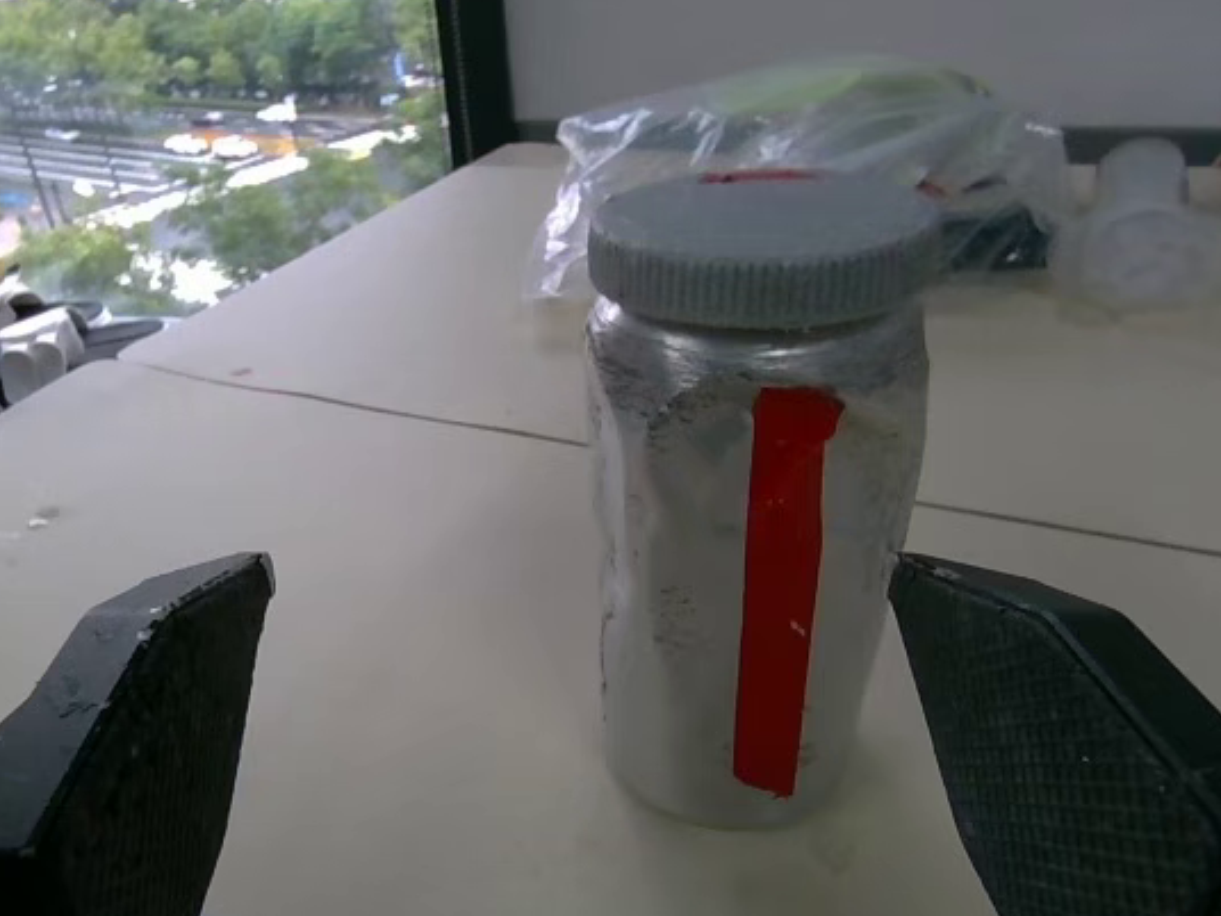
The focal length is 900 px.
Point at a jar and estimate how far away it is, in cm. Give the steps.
Pixel: (759, 536)
Endpoints: (598, 495), (912, 502)
Size in pixels = √((912 - 598)² + (502 - 495)²) = 314 px
Actual size ≈ 3.9 cm
Distance from the camera = focal length · actual size / size in pixels = 900 · 3.9 / 314 = 11.2 cm
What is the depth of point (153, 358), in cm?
34.5
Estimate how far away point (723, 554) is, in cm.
11.1
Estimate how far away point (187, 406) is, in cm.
30.3
